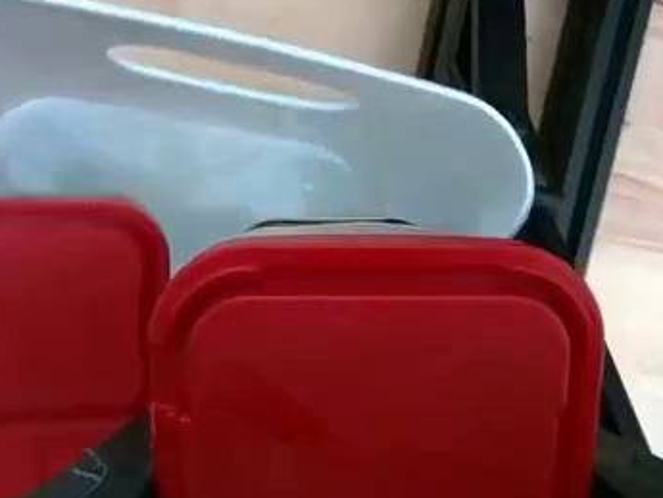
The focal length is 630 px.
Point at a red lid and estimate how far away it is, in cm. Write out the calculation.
Position in the image: (377, 362)
Opposite edges: (156, 441), (592, 441)
Size in pixels = 592 − 156 = 436 px
Actual size ≈ 4.9 cm
Depth = focal length × actual size ÷ size in pixels = 630 × 4.9 ÷ 436 = 7.1 cm
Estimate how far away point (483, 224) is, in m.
0.168
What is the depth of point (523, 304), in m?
0.066
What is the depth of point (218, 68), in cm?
20.2
